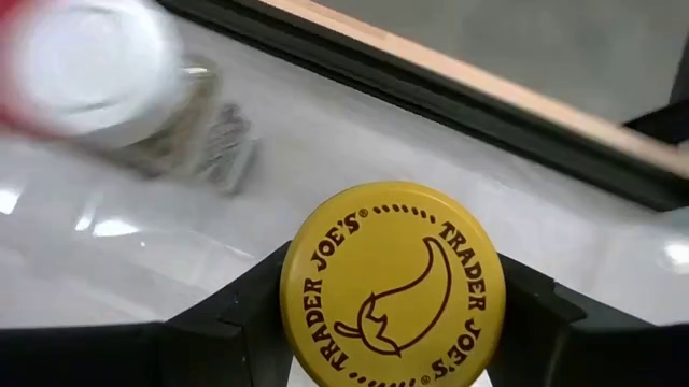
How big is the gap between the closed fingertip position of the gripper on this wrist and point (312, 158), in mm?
114

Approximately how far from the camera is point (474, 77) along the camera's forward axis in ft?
0.696

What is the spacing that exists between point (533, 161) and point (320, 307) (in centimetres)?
19.3

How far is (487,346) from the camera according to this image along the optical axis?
0.071 m

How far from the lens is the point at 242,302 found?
66 mm

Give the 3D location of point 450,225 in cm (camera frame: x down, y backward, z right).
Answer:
(0.6, -7.4, 2.1)

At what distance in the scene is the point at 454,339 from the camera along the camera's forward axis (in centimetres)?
7.0

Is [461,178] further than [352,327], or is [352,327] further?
[461,178]

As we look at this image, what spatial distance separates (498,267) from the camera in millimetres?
73

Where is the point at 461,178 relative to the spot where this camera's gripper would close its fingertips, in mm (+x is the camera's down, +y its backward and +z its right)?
(-28, -103, 56)

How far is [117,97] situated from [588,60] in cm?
98.5

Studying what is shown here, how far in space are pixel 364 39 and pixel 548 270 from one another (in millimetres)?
176

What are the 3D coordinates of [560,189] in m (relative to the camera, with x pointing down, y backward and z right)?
(-0.003, -0.215, 0.129)

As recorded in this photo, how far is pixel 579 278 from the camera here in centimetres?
20.7

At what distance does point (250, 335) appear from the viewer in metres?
0.060

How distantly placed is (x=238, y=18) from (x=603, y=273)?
0.268 meters

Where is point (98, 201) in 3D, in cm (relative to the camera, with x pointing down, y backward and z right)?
(0.4, -20.0, -14.6)

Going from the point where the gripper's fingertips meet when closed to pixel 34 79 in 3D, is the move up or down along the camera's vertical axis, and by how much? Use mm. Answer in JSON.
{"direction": "up", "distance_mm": 52}

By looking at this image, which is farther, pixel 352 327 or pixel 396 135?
pixel 396 135

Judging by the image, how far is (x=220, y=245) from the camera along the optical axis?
0.656 feet

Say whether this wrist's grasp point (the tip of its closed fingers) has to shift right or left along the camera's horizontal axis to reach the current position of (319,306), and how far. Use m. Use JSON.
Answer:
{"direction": "left", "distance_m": 0.017}

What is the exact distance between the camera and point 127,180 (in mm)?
203

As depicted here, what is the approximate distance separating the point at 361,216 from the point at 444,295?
0.023 meters

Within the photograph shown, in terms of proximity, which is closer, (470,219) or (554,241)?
(470,219)

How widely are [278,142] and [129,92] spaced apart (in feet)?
0.367
